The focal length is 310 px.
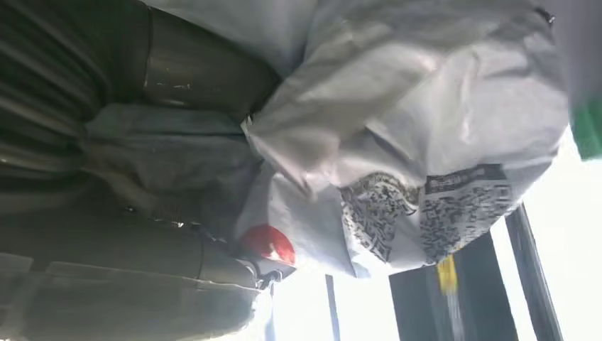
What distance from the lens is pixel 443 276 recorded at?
399mm

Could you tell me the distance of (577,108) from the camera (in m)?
0.412

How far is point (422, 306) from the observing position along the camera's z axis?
1.292ft

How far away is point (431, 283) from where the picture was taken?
1.307 ft

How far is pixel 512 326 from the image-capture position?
379mm

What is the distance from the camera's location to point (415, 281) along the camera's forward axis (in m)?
0.401

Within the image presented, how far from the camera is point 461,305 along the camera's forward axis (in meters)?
0.390

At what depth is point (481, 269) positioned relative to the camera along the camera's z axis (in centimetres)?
39.6
